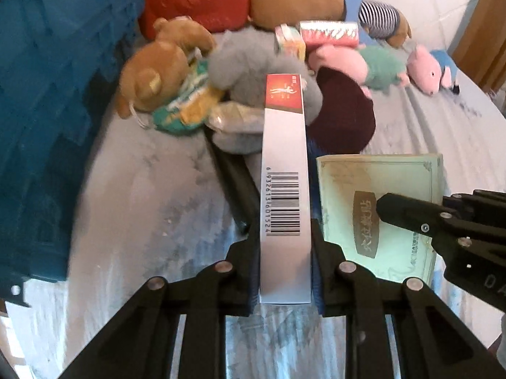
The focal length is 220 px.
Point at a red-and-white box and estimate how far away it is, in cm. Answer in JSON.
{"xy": [284, 229], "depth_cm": 10.0}
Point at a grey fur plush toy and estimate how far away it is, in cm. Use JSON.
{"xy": [242, 61], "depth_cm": 22.1}
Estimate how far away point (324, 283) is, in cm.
7.4
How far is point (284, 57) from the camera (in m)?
0.24
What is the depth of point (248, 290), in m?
0.07
